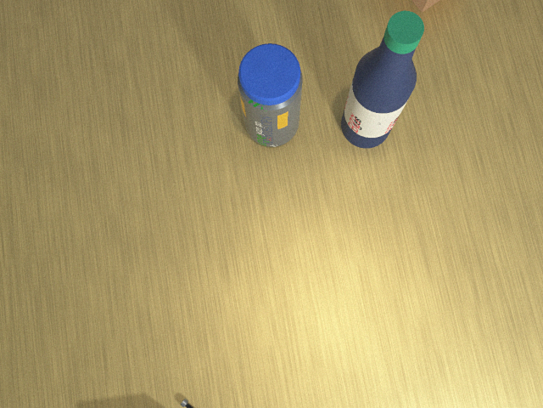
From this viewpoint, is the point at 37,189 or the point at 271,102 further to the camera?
the point at 37,189

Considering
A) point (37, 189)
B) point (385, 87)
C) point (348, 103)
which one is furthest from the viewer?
point (37, 189)

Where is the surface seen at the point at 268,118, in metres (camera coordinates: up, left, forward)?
(0.088, 0.003, 0.594)

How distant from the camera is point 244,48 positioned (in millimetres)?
720

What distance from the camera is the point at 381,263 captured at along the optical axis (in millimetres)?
661

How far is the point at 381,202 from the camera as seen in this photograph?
0.68 m

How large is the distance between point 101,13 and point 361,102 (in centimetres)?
37.4

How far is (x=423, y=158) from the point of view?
2.252 feet

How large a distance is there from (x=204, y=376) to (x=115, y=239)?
0.19m

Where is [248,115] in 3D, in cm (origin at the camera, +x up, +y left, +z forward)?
(9.5, 2.5, 61.4)

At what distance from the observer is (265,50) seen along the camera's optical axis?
0.56 metres

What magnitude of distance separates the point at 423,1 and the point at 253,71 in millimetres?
279

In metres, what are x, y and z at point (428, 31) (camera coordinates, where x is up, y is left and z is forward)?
(0.215, -0.196, 0.721)

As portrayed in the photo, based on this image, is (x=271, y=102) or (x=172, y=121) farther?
(x=172, y=121)

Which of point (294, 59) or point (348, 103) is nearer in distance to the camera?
point (294, 59)

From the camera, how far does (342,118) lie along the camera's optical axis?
2.234ft

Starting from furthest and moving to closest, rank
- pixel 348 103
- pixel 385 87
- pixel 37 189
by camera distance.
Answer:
1. pixel 37 189
2. pixel 348 103
3. pixel 385 87

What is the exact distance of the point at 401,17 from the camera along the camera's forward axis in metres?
0.47

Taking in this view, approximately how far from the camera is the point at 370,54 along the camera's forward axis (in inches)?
21.25

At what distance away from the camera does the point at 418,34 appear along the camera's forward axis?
469mm

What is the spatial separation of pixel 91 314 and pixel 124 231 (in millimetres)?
100

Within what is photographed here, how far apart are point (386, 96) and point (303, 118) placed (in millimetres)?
169

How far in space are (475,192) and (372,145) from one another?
13.3cm
